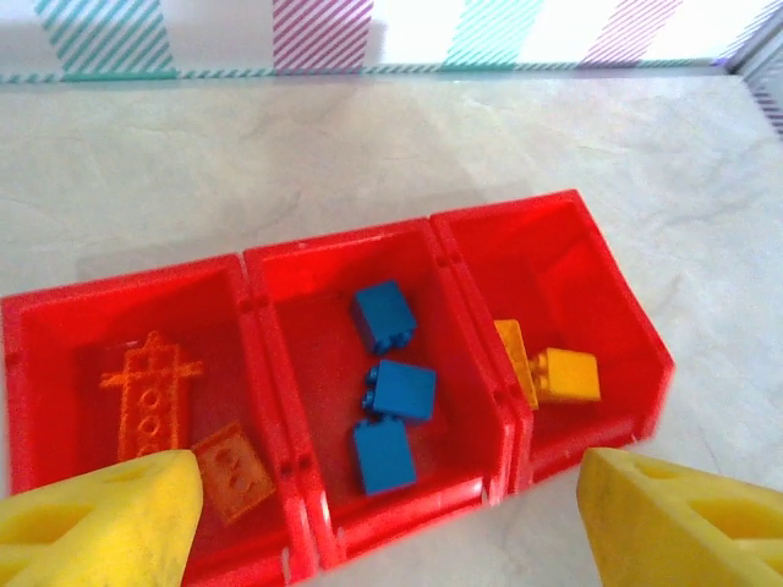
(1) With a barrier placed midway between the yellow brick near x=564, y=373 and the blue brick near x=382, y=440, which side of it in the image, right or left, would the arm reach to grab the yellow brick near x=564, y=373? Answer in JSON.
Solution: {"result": "right"}
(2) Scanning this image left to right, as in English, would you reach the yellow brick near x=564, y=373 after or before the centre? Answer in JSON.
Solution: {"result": "after"}
